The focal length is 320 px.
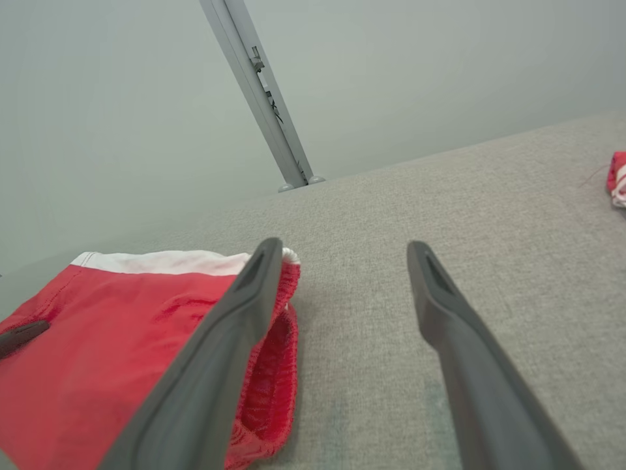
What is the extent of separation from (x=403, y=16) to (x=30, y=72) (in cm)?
67.8

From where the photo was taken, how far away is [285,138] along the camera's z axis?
63.7 centimetres

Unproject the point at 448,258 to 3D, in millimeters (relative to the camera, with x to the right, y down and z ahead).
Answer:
(86, 15, 196)

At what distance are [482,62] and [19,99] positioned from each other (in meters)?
0.863

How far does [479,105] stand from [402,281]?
1.568ft

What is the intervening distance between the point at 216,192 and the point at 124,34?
315mm

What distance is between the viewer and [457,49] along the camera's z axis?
48.3 centimetres

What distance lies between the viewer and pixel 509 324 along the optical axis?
14.8 cm

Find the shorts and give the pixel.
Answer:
[94,352]

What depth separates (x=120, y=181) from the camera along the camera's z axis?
0.738m

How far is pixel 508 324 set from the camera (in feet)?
0.487

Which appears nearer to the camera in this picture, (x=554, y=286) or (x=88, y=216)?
(x=554, y=286)

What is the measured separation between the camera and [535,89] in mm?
490

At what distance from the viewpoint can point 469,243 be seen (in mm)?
200

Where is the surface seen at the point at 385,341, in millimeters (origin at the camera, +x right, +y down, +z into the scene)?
(38, 56, 168)

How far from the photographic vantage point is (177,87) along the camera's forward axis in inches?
23.64

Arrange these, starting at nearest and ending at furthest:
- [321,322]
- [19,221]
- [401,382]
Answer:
[401,382], [321,322], [19,221]

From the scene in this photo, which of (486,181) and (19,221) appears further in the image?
(19,221)
